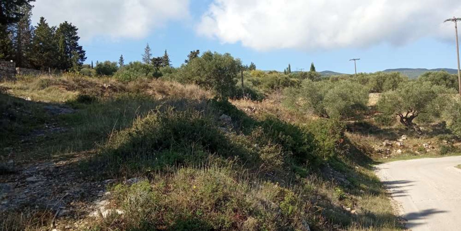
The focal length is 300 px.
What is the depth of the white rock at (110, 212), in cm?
377.1
